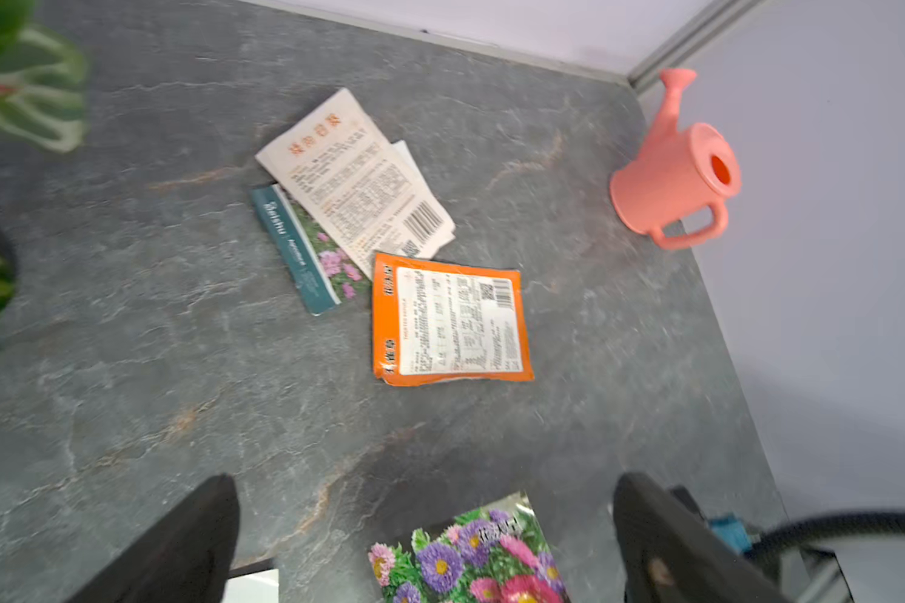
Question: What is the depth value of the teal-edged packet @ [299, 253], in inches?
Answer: 13.8

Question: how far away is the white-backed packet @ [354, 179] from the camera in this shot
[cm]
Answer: 39.1

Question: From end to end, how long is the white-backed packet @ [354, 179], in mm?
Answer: 168

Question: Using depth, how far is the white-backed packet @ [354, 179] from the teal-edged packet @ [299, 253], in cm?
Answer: 8.9

